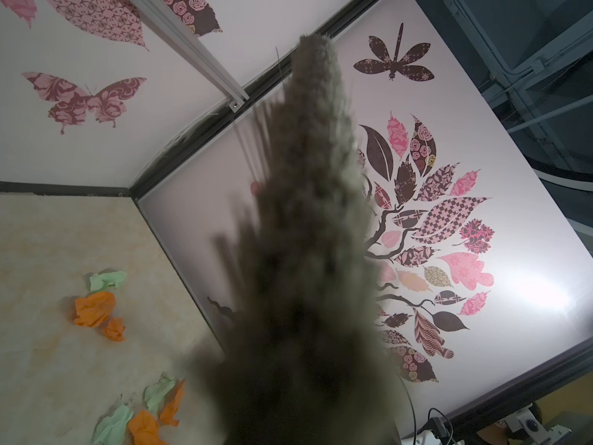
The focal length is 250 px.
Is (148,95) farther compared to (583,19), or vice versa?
(583,19)

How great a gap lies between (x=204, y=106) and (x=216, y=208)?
0.892 ft

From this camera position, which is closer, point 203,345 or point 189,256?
point 203,345

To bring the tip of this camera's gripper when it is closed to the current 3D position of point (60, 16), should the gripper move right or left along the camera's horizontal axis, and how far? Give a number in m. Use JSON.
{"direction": "left", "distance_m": 0.330}

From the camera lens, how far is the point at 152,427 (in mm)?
445

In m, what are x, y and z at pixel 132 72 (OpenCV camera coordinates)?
(-0.313, -0.270, 0.481)

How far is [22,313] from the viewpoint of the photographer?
40.4cm

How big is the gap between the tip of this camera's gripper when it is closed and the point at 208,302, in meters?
0.769

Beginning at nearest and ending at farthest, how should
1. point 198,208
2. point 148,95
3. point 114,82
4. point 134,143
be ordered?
1. point 114,82
2. point 148,95
3. point 134,143
4. point 198,208

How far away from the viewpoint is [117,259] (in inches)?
23.22

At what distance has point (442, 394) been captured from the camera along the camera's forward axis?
687 mm

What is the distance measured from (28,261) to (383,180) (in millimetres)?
747

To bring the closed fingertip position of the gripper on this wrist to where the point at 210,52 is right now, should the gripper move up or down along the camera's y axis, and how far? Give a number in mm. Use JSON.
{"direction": "up", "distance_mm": 389}

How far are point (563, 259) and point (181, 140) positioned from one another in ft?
3.538

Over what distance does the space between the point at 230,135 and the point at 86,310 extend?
0.508m

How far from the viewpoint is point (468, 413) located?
0.669 meters

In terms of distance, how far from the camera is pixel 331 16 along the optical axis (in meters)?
0.653

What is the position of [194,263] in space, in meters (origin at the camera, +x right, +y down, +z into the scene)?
(-0.312, 0.115, 0.791)

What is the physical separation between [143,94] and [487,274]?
3.035 ft

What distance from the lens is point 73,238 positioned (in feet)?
1.737

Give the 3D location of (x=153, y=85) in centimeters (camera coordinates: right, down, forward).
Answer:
(-30.5, -27.4, 53.5)

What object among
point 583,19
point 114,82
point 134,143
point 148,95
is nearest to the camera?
point 114,82

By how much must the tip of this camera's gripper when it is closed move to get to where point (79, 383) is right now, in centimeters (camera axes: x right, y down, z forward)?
(-34.3, 18.7, 32.0)

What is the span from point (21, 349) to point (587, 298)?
3.773 ft

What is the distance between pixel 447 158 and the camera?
0.634m

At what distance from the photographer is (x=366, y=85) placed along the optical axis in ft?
2.167
